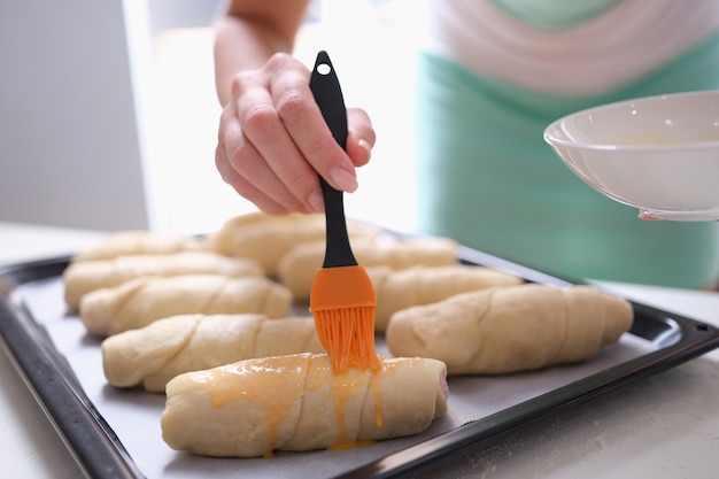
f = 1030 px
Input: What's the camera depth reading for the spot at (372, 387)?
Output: 50.9 cm
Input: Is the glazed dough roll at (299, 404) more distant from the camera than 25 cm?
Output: yes
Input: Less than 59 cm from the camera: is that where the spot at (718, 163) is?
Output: yes
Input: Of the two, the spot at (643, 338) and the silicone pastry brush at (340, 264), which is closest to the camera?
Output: the silicone pastry brush at (340, 264)
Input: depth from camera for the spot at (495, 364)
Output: 57.4 cm
